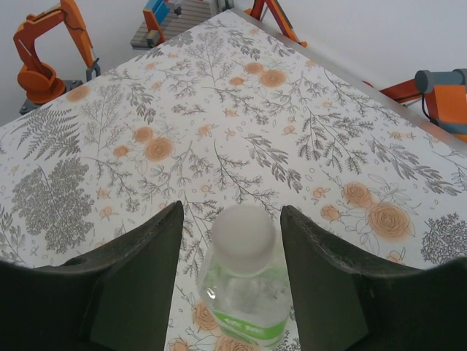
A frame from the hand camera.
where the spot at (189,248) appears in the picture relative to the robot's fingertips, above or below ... below
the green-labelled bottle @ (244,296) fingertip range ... 5.6 centimetres
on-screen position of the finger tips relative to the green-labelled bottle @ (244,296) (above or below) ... above
